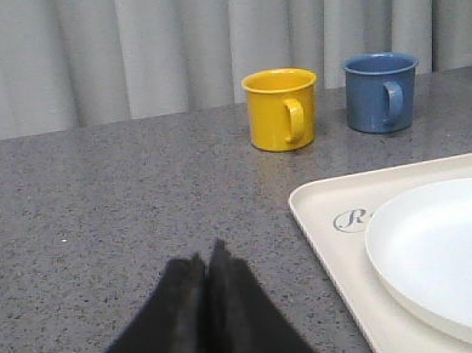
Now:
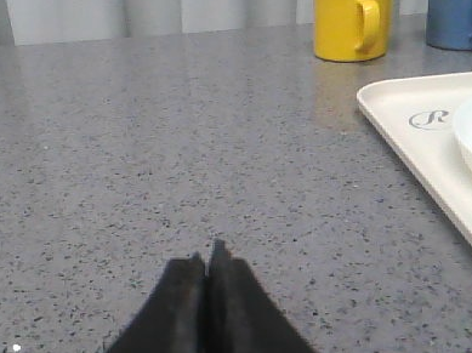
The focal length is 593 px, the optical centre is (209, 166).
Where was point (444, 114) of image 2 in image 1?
[362, 214]
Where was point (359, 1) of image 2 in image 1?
[286, 103]
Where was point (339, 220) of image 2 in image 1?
hidden
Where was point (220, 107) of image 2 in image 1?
[171, 212]
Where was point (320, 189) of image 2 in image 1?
hidden
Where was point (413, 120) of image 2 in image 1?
[336, 222]
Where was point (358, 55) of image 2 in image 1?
[289, 145]
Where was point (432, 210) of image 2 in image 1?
[352, 324]
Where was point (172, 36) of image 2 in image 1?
[122, 124]
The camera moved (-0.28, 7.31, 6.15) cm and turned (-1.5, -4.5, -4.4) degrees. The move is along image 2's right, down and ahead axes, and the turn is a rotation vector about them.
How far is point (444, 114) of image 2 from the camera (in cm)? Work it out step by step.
Match in image 1: (362, 214)
Lens distortion: small
With the camera's turn undone = (362, 214) rotated by (1.5, 4.5, 4.4) degrees = (409, 213)
Disparity in y = 213 - 114 = 99 px
Pixels from centre = 213 - 166 = 47 px
Depth = (focal length * move down - pixels from centre * move ahead) / disparity = (593 * 7.31 - 47 * 6.15) / 99 = (4334.83 - 289.05) / 99 = 4045.78 / 99 = 40.9 cm
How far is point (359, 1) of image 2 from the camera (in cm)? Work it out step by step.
Match in image 1: (286, 103)
Lens distortion: small
With the camera's turn undone = (286, 103) rotated by (1.5, 4.5, 4.4) degrees = (340, 94)
Disparity in y = 94 - 1 = 93 px
Pixels from centre = 94 - 166 = -72 px
Depth = (focal length * move down - pixels from centre * move ahead) / disparity = (593 * 7.31 - (-72) * 6.15) / 93 = (4334.83 - (-442.8)) / 93 = 4777.63 / 93 = 51.4 cm
